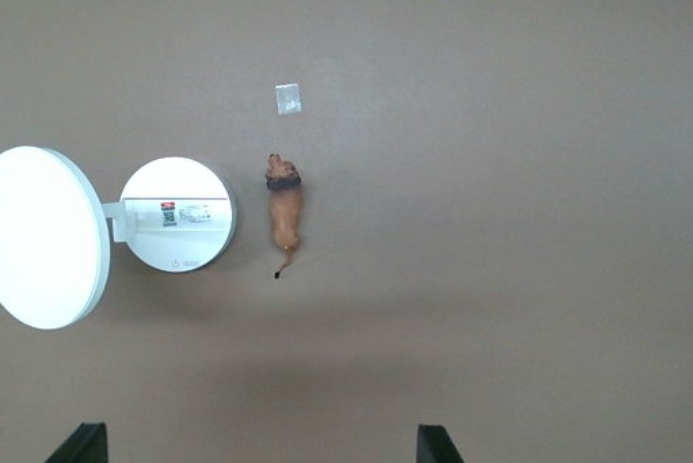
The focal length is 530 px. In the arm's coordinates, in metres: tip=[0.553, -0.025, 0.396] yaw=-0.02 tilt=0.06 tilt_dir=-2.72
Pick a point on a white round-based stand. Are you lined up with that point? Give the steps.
White round-based stand: pixel (41, 232)
Going straight down, the gripper lands at: (307, 253)
Offset right in the image ~ -0.157 m
Offset up in the image ~ 0.051 m
Image right, in the arm's axes = (cos(yaw), sin(yaw)) = (cos(-0.02), sin(-0.02)) = (1.000, -0.020)
Image up, in the arm's axes = (-sin(yaw), cos(yaw)) = (0.020, 1.000)
Move = offset right * image right + offset up * image up = -0.157 * (1.000, -0.020) + 0.051 * (0.020, 1.000) = (-0.156, 0.054) m
Target = tip + move = (0.553, -0.025) + (-0.156, 0.054) = (0.397, 0.029) m
Distance to move = sqrt((-0.156)**2 + 0.054**2) = 0.165 m
Lined up (within 0.02 m)? 0.165 >= 0.02, so no
